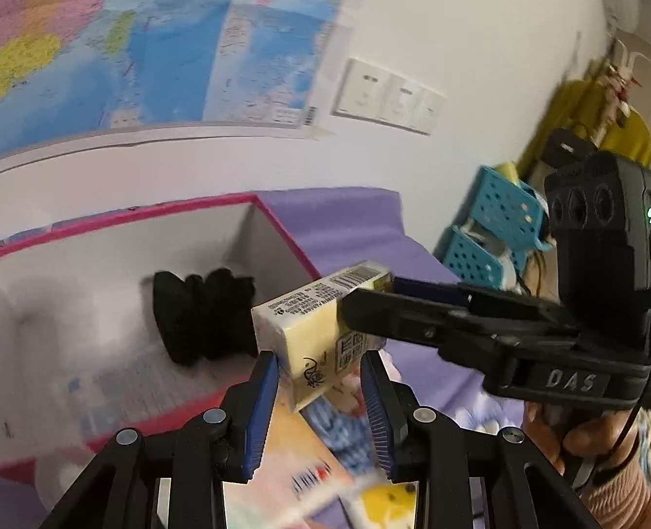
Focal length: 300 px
Prompt: Compare the surface at (x=405, y=260) with the surface at (x=317, y=290): which one is closer to the camera?
Response: surface at (x=317, y=290)

Prompt: Compare the surface at (x=386, y=457) with the surface at (x=163, y=392): which one is closer to the camera?
Response: surface at (x=386, y=457)

Prompt: Compare the surface at (x=487, y=101) with the surface at (x=184, y=286): which one is closer to the camera?
Response: surface at (x=184, y=286)

Prompt: If I'm looking through this camera, how far away is the surface at (x=394, y=502), in cm? Digits only.
Response: 18.7

Prompt: What is the direct line distance between the surface at (x=163, y=392) and the surface at (x=386, y=457), in cm? Digits only.
Response: 20.6

Prompt: what is distance between the surface at (x=487, y=101) and the surface at (x=394, y=502)
[cm] Digits only.
Response: 75.7

